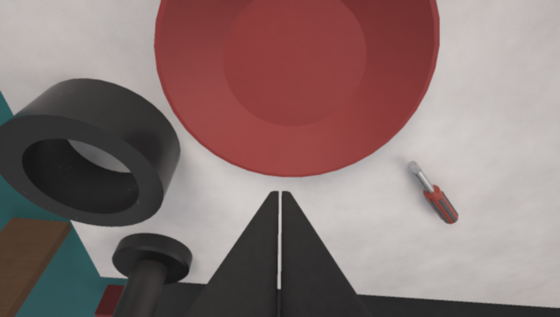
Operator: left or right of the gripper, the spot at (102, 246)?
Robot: Left
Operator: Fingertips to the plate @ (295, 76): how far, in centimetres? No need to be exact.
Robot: 12 cm
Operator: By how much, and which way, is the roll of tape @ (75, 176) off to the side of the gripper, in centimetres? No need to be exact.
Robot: Left 17 cm
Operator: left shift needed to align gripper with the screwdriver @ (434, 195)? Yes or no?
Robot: No
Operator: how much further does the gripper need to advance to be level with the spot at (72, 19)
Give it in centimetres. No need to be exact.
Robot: 12 cm
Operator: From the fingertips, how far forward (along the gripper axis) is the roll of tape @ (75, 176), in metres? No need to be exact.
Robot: 0.10 m
